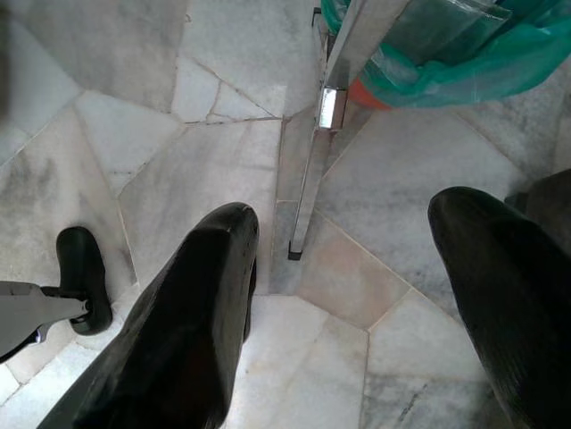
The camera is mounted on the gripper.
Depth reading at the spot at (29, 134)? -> Somewhere near 624 mm.
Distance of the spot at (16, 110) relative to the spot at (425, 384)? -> It's about 867 mm.
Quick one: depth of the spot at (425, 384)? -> 648 mm or so.
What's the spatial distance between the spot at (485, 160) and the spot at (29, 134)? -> Roughly 803 mm in a straight line.
